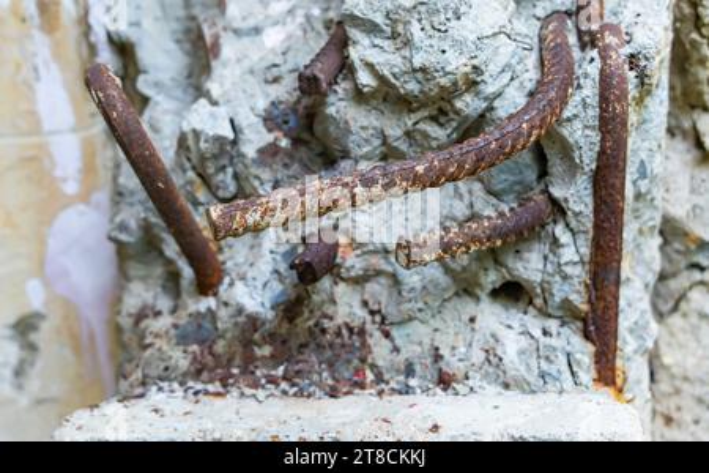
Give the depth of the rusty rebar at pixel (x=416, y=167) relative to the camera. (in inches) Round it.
31
